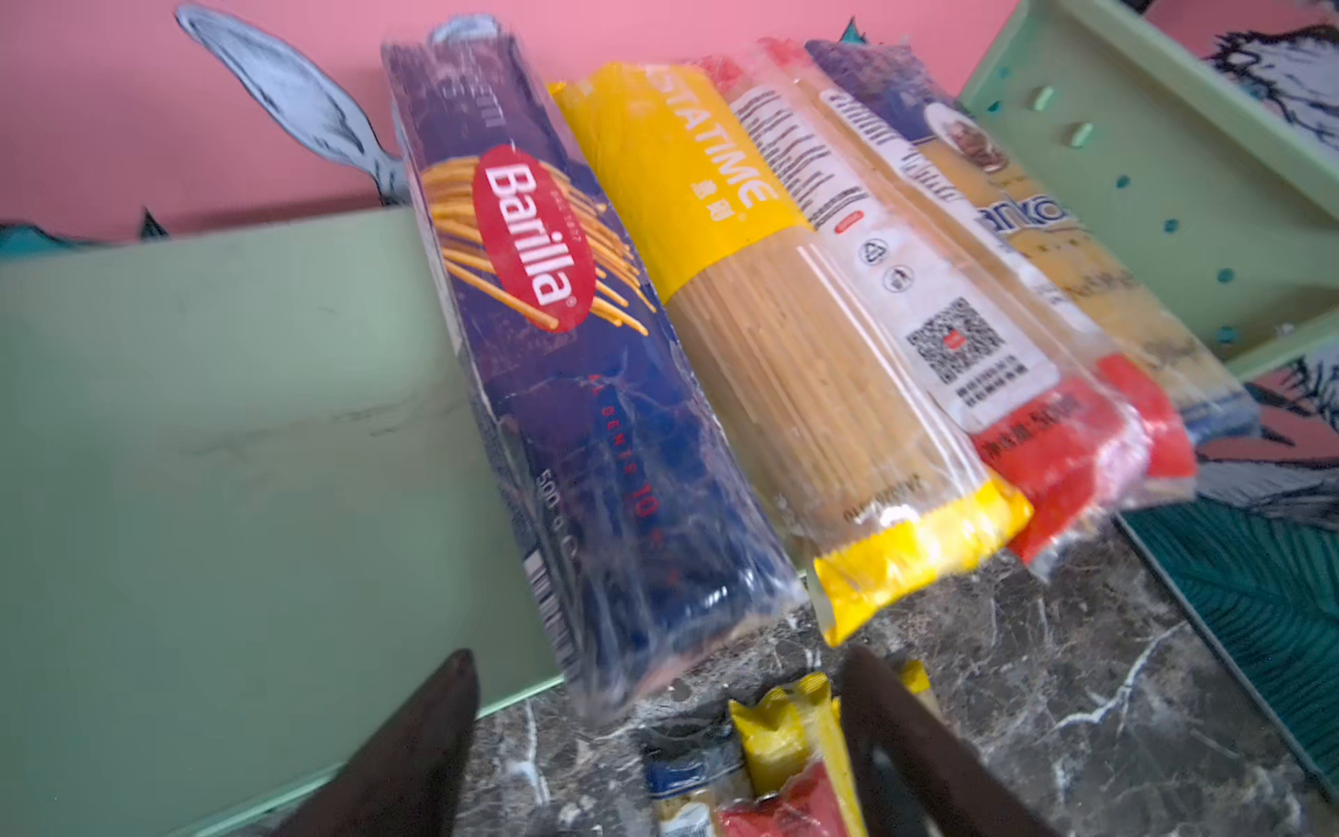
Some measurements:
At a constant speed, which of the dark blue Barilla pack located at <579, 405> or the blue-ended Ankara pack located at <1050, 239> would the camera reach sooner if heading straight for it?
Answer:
the dark blue Barilla pack
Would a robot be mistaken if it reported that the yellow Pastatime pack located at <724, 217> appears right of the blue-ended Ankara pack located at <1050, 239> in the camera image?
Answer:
yes
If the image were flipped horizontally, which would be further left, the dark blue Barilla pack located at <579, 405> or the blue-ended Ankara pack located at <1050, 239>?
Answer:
the blue-ended Ankara pack
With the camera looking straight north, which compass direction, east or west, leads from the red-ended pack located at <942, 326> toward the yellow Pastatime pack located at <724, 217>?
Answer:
west
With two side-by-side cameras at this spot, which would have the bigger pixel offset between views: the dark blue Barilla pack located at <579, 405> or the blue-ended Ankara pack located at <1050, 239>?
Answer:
the dark blue Barilla pack
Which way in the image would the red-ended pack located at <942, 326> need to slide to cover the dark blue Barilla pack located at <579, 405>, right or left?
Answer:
left
